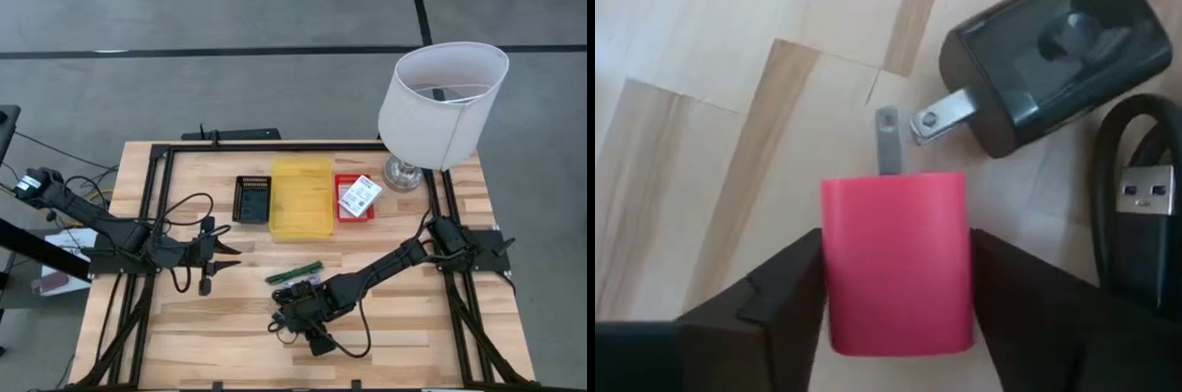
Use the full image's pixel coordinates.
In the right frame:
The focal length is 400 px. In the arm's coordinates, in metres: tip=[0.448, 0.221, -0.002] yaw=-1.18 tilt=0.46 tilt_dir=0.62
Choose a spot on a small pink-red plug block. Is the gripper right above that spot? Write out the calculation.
Small pink-red plug block: at (894, 263)
Spot straight below the gripper: (897, 241)
Error right in the image ~ 0.000 m
Error up in the image ~ -0.003 m
Image right, in the arm's axes = (cos(yaw), sin(yaw)) = (cos(-1.18), sin(-1.18)) = (0.381, -0.925)
Image up, in the arm's axes = (-sin(yaw), cos(yaw)) = (0.925, 0.381)
Move = error right * image right + error up * image up = 0.000 * (0.381, -0.925) + (-0.003) * (0.925, 0.381) = (-0.003, -0.001) m
Goal = tip + move = (0.448, 0.221) + (-0.003, -0.001) = (0.445, 0.220) m
Distance to move = sqrt((-0.003)**2 + (-0.001)**2) = 0.003 m
Lined up (within 0.02 m)? 0.003 < 0.02, so yes
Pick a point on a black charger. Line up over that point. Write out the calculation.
Black charger: at (1054, 56)
Spot straight below the gripper: (897, 241)
Error right in the image ~ 0.034 m
Error up in the image ~ 0.041 m
Image right, in the arm's axes = (cos(yaw), sin(yaw)) = (cos(-1.18), sin(-1.18)) = (0.381, -0.925)
Image up, in the arm's axes = (-sin(yaw), cos(yaw)) = (0.925, 0.381)
Move = error right * image right + error up * image up = 0.034 * (0.381, -0.925) + 0.041 * (0.925, 0.381) = (0.051, -0.016) m
Goal = tip + move = (0.448, 0.221) + (0.051, -0.016) = (0.499, 0.205) m
Distance to move = sqrt(0.051**2 + (-0.016)**2) = 0.053 m
Lined up to begin with (within 0.02 m)? 0.053 >= 0.02, so no
